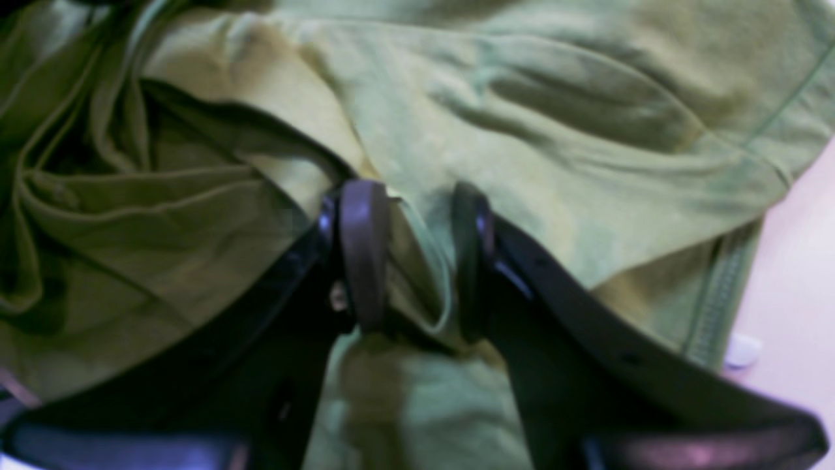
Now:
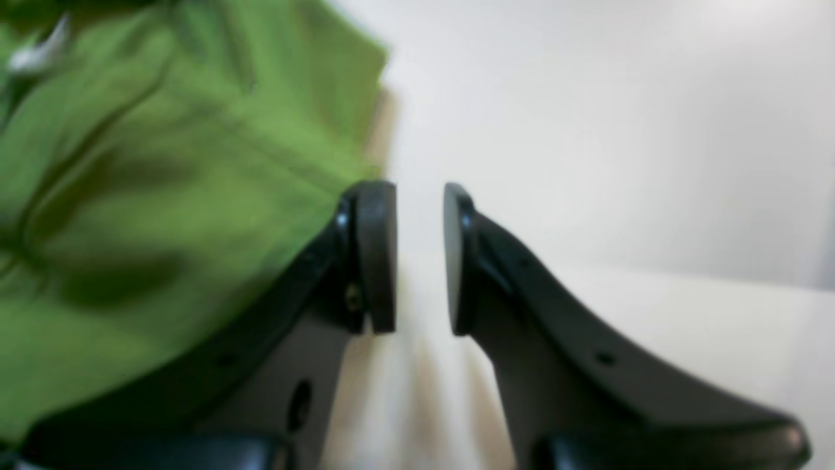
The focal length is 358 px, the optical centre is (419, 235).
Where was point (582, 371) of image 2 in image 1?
on the gripper
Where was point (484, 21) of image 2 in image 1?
out of view
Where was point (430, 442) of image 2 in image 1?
[428, 263]
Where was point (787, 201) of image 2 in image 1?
out of view
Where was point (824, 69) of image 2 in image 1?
out of view
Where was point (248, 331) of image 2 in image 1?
on the gripper
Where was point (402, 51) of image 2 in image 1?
out of view
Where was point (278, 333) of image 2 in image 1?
on the gripper
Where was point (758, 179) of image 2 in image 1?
out of view
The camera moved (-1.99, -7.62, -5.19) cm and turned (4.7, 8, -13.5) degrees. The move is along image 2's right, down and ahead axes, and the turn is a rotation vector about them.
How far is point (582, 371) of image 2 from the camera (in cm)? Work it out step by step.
Match in image 1: it moves with the camera, so can't triangulate
Depth by eye ~ 5.3 cm
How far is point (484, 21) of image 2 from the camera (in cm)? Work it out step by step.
Match in image 1: out of view, so can't triangulate
Depth by eye ~ 19.6 cm
